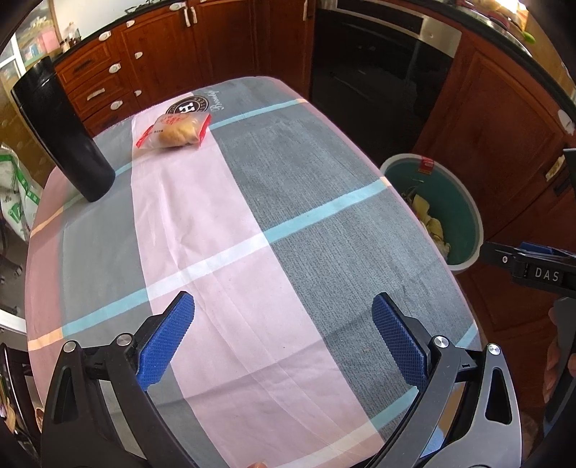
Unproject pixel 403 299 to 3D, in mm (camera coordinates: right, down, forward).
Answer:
(116, 63, 183)

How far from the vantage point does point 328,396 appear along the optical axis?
0.145 metres

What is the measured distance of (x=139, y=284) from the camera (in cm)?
18.8

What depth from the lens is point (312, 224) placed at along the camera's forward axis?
0.220 metres

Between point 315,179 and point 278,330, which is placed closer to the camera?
point 278,330

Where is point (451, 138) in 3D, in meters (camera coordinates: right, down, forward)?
(0.460, -0.259, 0.424)

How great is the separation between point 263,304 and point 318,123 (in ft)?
0.855

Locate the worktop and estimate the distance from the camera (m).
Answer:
[317, 230], 0.217 m

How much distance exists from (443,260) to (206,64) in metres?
1.415

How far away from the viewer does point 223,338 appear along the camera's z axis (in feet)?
0.553

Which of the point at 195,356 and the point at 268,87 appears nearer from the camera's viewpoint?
the point at 195,356

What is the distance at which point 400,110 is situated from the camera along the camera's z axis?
544mm

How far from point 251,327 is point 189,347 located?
0.059 metres

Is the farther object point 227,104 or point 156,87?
point 156,87

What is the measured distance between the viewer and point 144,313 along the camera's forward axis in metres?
0.174

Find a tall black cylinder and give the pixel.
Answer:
[63,130]

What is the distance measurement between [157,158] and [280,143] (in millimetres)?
177

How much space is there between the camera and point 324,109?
0.913m

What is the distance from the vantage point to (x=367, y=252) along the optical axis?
0.206m
